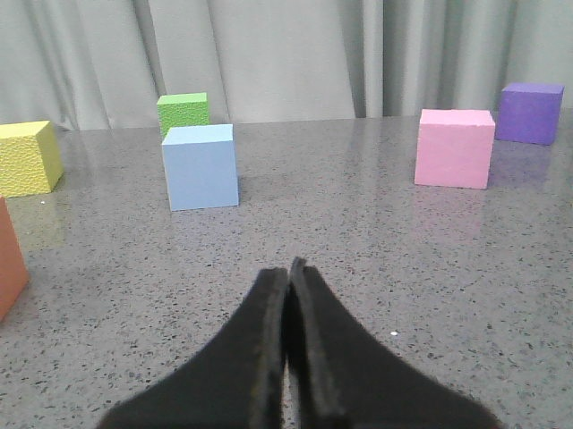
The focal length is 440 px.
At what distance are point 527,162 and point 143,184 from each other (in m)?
0.400

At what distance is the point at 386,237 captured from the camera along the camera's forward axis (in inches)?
12.83

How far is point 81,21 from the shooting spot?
0.631 metres

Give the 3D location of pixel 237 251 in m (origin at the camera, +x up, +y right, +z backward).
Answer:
(-0.041, -0.036, -0.317)

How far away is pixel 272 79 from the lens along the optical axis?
2.206 ft

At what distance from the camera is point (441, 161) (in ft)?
1.320

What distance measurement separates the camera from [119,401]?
7.76 inches

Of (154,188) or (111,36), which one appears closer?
(154,188)

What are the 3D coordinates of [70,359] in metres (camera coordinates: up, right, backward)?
(-0.084, -0.110, -0.225)

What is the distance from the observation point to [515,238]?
31.7 cm

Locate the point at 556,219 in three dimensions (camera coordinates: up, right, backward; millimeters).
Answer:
(-19, 207, -341)

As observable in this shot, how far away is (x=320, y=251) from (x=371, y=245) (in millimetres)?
38

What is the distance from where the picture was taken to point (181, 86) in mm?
659

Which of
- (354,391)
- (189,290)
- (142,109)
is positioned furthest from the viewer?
(142,109)

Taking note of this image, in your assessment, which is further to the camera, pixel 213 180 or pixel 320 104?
pixel 320 104

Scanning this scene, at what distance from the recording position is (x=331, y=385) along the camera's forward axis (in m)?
0.064

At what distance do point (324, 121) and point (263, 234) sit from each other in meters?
0.369

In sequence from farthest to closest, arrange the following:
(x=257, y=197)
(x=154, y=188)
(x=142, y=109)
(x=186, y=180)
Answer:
(x=142, y=109), (x=154, y=188), (x=257, y=197), (x=186, y=180)

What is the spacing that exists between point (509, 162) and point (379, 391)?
46.3cm

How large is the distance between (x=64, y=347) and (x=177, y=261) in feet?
0.302

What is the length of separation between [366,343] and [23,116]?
0.748 metres

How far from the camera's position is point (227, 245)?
0.326 m
